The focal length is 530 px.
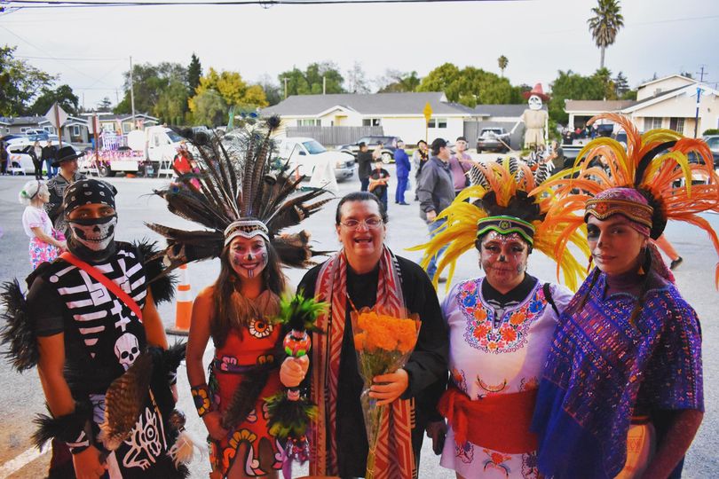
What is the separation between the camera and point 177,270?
22.9ft

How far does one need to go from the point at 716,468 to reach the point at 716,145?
21.3m

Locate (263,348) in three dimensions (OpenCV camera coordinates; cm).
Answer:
(-46, 51, 250)

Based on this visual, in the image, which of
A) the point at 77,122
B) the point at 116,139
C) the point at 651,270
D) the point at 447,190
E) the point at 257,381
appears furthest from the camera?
the point at 77,122

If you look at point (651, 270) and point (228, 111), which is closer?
point (651, 270)

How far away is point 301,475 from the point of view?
358 cm

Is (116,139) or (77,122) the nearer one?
(116,139)

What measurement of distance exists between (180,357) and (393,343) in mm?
1285

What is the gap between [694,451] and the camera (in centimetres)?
356

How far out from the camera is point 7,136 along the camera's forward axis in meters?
36.8

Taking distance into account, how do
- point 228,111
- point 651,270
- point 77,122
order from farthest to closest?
point 77,122 → point 228,111 → point 651,270

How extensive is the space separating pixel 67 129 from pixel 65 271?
205ft

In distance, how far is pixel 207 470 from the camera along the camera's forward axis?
137 inches

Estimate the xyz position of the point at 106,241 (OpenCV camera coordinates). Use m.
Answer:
(-1.18, 0.01, 2.46)

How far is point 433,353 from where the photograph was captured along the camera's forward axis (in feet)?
7.83

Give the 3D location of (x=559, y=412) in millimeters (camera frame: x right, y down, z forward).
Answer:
(798, 688, 2107)

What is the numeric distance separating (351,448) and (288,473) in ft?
1.29

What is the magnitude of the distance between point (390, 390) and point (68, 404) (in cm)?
139

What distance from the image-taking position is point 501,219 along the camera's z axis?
2.44 m

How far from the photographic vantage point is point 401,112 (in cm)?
4459

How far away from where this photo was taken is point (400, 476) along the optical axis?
2414mm

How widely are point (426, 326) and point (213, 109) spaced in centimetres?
200

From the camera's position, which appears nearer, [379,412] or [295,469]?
[379,412]
